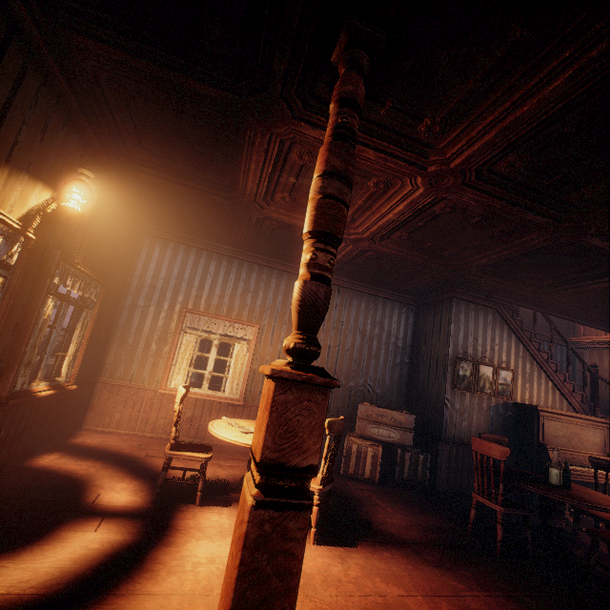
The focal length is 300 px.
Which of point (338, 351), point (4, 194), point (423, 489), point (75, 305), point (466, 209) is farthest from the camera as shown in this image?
point (338, 351)

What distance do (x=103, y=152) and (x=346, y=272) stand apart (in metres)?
4.68

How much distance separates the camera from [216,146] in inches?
137

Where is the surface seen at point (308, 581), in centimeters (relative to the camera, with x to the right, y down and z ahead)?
(3, 229, 252)

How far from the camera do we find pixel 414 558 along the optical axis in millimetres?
3184

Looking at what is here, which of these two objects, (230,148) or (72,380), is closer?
(230,148)

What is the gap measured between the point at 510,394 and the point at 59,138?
8.42m

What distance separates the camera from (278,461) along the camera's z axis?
4.63 feet

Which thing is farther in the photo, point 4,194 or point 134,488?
point 134,488

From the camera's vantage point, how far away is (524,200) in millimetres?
3422

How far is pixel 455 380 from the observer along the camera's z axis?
615 centimetres

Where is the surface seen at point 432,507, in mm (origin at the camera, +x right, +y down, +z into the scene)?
(1972, 3139, 4727)

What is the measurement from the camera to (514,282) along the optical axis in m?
5.65

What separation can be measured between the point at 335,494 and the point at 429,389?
3.17 meters

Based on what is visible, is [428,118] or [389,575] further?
[389,575]

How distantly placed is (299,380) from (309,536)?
2.73m

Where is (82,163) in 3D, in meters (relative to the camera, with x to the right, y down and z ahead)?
(-2.58, -1.64, 3.53)

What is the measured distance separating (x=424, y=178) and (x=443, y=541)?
4233 millimetres

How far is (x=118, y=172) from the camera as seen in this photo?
4.29 meters

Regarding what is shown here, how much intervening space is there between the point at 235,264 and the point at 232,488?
4.27 m

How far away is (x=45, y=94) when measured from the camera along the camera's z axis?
2715 mm

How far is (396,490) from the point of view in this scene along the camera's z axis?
5180 millimetres

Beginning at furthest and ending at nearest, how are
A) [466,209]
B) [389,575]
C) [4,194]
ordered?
[466,209] > [389,575] > [4,194]
